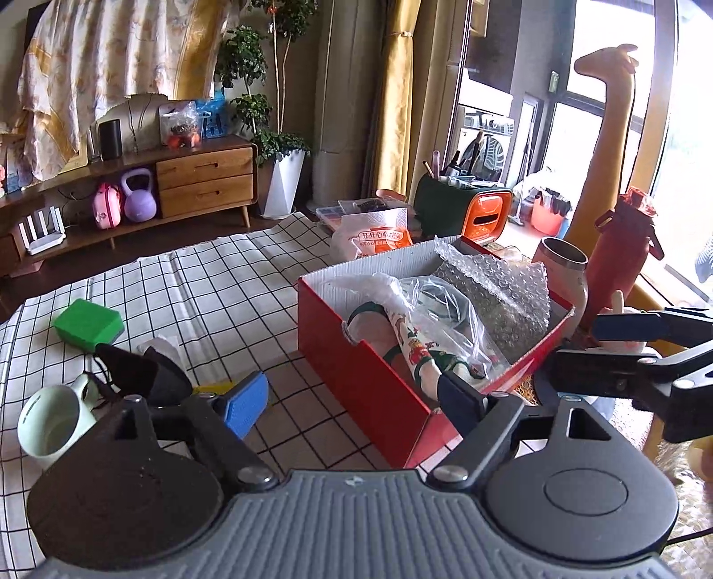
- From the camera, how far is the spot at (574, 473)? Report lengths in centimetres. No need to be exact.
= 5
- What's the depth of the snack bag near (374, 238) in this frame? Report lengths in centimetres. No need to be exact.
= 52
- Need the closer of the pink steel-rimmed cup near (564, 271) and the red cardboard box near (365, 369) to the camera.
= red cardboard box
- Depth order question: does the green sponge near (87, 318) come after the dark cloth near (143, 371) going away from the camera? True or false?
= true
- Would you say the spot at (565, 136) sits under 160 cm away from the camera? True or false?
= false
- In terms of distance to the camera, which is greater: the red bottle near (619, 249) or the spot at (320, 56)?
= spot at (320, 56)
